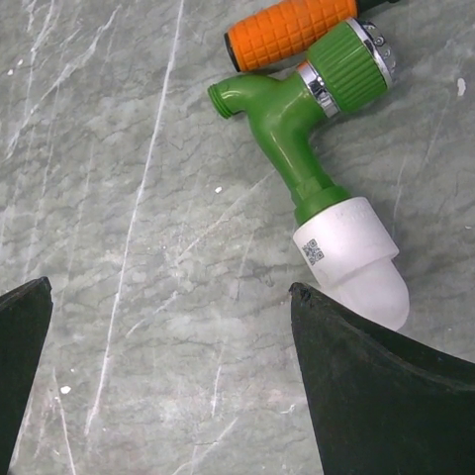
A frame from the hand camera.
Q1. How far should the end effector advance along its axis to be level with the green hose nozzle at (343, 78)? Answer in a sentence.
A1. Measured along the approach axis, the fingertips are short of the green hose nozzle by 0.095 m.

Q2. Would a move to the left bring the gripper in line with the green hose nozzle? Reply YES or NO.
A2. NO

